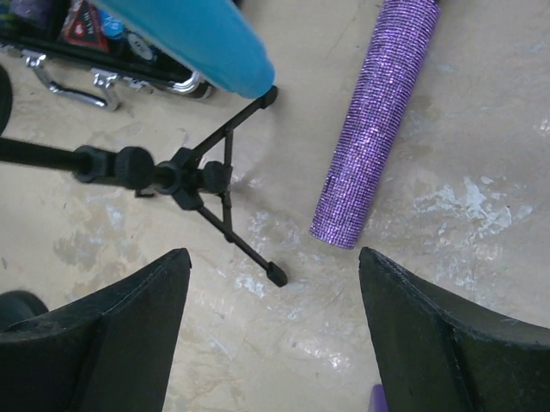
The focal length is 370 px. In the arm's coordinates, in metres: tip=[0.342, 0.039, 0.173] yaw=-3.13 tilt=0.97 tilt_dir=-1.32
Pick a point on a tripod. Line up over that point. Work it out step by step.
Tripod: at (125, 169)
Spot straight below the gripper: (339, 266)
Offset right in the image ~ -0.071 m
Offset up in the image ~ 0.049 m
Image right, in the arm's axes = (cos(yaw), sin(yaw)) = (cos(-3.13), sin(-3.13)) = (-1.000, -0.012)
Image up, in the arm's axes = (-sin(yaw), cos(yaw)) = (0.012, -1.000)
Move = offset right * image right + offset up * image up = -0.071 * (-1.000, -0.012) + 0.049 * (0.012, -1.000) = (0.072, -0.048) m
Goal = tip + move = (0.342, 0.039) + (0.072, -0.048) = (0.414, -0.009) m
Distance to move = sqrt(0.072**2 + (-0.048)**2) = 0.087 m
Lined up already (within 0.02 m)? 0.087 >= 0.02, so no
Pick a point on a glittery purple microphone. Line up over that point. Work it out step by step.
Glittery purple microphone: at (408, 16)
Spot straight below the gripper: (339, 266)
Offset right in the image ~ 0.061 m
Offset up in the image ~ 0.169 m
Image right, in the arm's axes = (cos(yaw), sin(yaw)) = (cos(-3.13), sin(-3.13)) = (-1.000, -0.012)
Image up, in the arm's axes = (-sin(yaw), cos(yaw)) = (0.012, -1.000)
Move = offset right * image right + offset up * image up = 0.061 * (-1.000, -0.012) + 0.169 * (0.012, -1.000) = (-0.059, -0.170) m
Goal = tip + move = (0.342, 0.039) + (-0.059, -0.170) = (0.283, -0.131) m
Distance to move = sqrt((-0.059)**2 + (-0.170)**2) = 0.180 m
Lined up already (within 0.02 m)? 0.180 >= 0.02, so no
